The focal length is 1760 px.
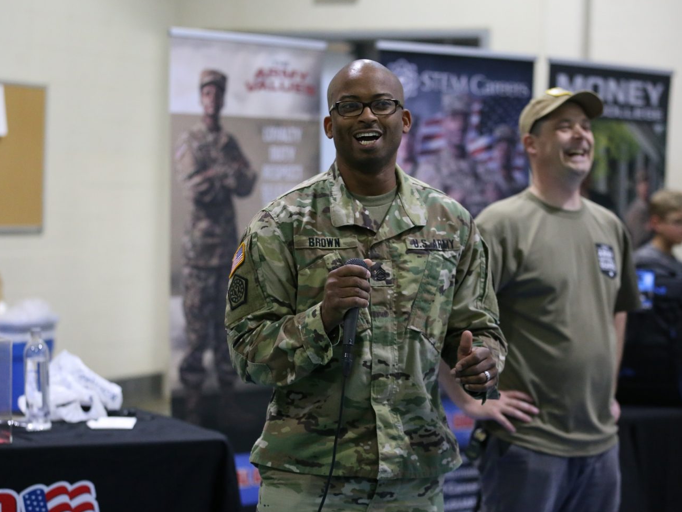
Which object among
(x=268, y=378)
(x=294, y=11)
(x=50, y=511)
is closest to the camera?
(x=268, y=378)

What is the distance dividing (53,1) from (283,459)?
7466 mm

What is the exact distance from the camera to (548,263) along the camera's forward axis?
4711 mm

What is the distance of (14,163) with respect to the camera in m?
9.76

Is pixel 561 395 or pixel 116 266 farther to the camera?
pixel 116 266

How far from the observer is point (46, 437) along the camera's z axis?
4.62 metres

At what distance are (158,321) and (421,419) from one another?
8.82 m

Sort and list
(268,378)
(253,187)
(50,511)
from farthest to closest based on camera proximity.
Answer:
(253,187) → (50,511) → (268,378)

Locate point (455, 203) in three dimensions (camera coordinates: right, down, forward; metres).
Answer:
(0.23, -0.10, 3.47)

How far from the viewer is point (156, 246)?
11859mm

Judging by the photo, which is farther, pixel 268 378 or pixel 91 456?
pixel 91 456

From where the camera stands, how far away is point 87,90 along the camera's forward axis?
10.7 meters

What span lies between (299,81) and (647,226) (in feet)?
7.28

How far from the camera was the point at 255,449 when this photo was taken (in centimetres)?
321

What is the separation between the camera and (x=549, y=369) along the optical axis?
4687mm

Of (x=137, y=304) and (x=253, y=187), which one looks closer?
(x=253, y=187)

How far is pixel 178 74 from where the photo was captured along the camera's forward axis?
793 cm

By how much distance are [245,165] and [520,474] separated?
3985 mm

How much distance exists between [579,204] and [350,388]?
2.02 m

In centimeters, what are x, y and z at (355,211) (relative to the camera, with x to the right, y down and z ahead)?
(3, -8, 320)

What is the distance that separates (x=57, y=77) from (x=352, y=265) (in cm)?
769

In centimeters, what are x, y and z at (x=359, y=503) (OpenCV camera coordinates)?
(3, 44, 310)

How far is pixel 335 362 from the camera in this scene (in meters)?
3.12
